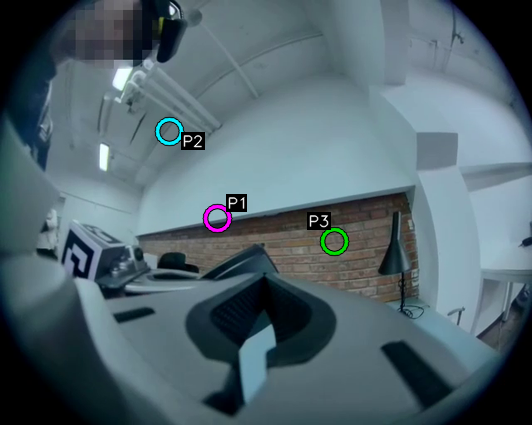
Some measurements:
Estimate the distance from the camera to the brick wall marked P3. 0.710m
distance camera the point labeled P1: 1.007m
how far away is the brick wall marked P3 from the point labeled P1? 0.884m
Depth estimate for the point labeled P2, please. 1.599m
